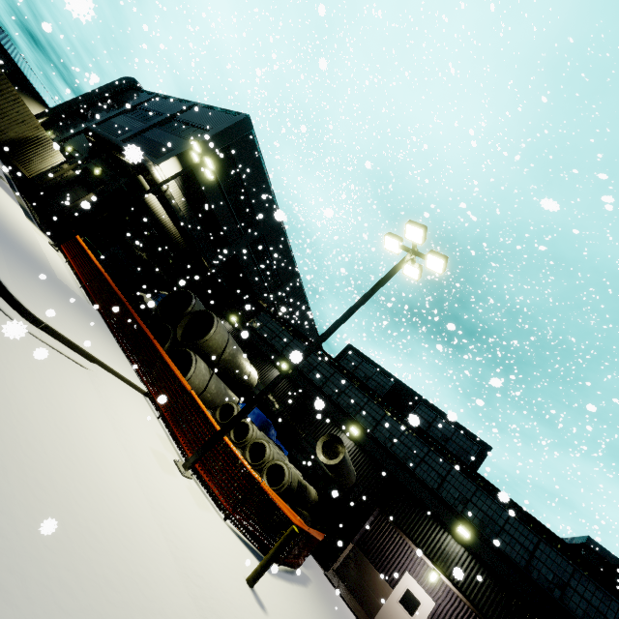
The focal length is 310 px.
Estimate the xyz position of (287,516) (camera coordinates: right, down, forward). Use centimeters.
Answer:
(-60, 573, 855)

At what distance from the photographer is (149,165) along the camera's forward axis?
1856 centimetres

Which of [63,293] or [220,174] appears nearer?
[63,293]

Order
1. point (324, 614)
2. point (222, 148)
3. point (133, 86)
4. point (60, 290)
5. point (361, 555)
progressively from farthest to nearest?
point (133, 86) → point (222, 148) → point (361, 555) → point (60, 290) → point (324, 614)

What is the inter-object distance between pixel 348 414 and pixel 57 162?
2407 centimetres

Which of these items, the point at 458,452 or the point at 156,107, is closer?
the point at 458,452

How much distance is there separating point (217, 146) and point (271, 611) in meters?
24.1

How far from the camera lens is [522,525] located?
13.1m

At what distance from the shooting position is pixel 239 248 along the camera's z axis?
2728 cm

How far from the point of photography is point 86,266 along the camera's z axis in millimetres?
15594

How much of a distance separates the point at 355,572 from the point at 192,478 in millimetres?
11702

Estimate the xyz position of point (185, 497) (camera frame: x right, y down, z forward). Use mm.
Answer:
(-2747, 4157, 6840)

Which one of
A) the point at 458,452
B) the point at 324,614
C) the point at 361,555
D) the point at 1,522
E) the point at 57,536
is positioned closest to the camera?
the point at 1,522

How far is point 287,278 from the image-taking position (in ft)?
111

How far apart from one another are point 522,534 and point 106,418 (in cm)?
1634

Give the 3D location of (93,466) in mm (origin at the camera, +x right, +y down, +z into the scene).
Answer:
(-3509, 2551, 5023)

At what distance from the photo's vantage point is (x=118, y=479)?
17.7ft

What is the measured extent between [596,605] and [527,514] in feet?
10.2

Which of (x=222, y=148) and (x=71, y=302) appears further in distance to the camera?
(x=222, y=148)

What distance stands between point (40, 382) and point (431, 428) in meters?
19.2

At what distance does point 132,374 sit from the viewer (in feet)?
33.2

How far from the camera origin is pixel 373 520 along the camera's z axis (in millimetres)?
15773

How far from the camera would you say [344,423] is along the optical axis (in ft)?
56.0
